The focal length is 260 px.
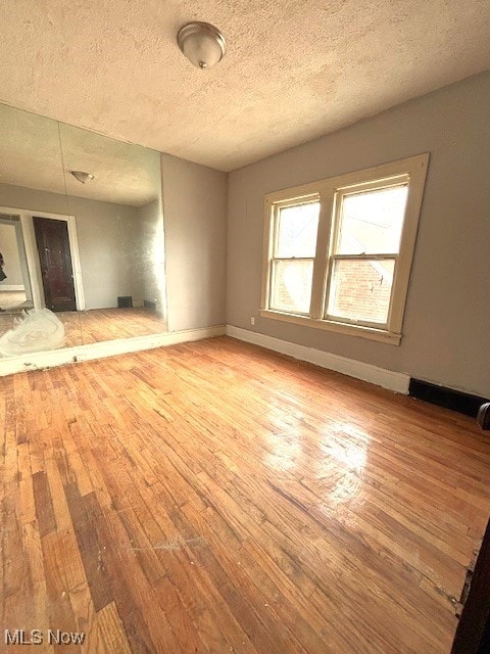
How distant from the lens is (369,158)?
2.60 m

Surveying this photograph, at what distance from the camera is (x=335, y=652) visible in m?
0.80

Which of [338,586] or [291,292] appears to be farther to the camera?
[291,292]

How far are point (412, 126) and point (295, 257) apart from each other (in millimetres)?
1661

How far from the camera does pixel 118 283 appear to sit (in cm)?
354

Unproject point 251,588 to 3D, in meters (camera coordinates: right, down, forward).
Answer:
(0.02, 0.97, 0.96)

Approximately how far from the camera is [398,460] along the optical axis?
64.9 inches

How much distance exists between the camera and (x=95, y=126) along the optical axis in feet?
9.23

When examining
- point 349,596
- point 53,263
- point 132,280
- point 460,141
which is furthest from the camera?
point 132,280

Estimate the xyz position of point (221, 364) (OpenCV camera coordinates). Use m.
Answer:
(-0.30, 0.47, 3.27)

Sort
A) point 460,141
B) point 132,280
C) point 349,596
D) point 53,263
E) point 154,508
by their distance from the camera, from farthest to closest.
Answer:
1. point 132,280
2. point 53,263
3. point 460,141
4. point 154,508
5. point 349,596

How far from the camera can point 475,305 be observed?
2.12 metres

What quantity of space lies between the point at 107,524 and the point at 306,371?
7.81 feet

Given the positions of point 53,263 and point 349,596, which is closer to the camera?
point 349,596

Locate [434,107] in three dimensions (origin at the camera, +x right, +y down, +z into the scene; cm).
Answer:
(159, -184, 217)

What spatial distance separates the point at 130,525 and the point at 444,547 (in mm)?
1406

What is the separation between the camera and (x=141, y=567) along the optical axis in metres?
1.02

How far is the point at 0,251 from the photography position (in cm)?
271

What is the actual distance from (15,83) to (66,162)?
794 millimetres

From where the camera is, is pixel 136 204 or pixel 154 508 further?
pixel 136 204

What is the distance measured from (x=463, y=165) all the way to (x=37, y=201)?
4.15 metres

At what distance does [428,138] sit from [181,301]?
339 cm

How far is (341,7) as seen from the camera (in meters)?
1.49
